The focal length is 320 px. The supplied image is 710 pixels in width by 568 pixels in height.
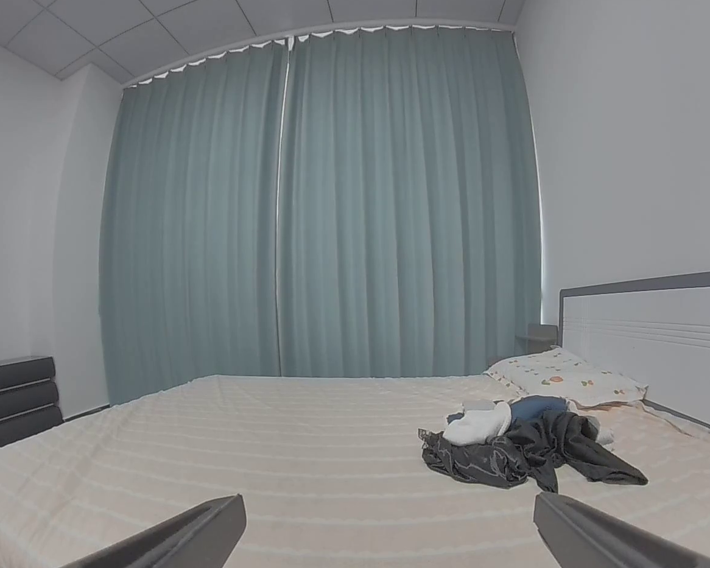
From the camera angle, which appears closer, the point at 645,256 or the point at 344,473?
the point at 344,473

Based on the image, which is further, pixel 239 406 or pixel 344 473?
pixel 239 406

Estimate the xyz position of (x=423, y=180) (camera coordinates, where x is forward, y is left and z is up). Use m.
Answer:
(1.995, -0.426, 0.673)

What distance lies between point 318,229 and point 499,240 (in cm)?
115.9

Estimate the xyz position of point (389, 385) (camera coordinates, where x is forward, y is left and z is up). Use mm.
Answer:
(1405, -157, -465)

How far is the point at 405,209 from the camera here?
1.995 metres

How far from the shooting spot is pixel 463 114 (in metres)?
2.001

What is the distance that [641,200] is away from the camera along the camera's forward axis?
0.899 metres

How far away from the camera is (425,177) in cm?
199.4

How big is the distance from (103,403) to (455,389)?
9.356 feet

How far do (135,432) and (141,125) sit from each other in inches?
105.36

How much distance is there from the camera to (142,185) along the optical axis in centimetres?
231.1

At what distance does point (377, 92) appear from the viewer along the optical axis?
2.093 meters

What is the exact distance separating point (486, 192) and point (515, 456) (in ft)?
5.860

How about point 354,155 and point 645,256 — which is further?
point 354,155

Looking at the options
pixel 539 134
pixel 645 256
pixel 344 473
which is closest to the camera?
pixel 344 473

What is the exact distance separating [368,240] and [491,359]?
1.087 m

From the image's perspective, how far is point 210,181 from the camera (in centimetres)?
221.2

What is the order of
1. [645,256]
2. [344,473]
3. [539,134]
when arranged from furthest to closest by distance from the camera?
[539,134] → [645,256] → [344,473]

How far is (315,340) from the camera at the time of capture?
6.593 feet

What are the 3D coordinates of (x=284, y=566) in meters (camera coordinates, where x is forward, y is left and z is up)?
(0.316, 0.107, -0.370)

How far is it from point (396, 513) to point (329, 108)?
92.41 inches

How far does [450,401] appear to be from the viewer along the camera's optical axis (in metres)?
1.087
